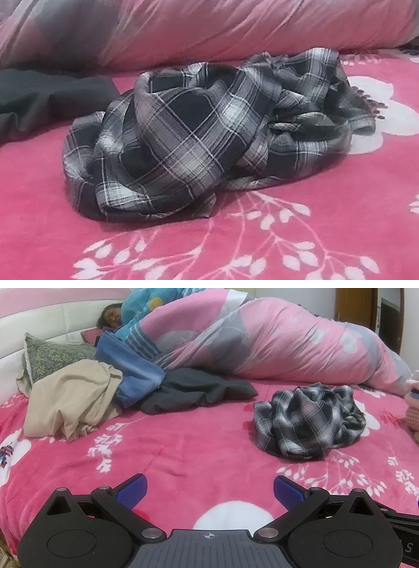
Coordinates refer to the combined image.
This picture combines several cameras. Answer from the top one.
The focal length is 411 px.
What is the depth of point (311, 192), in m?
0.356
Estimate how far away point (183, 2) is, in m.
0.555
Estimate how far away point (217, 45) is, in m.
0.616
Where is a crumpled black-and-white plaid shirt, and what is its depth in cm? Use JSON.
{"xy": [209, 146], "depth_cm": 31.1}
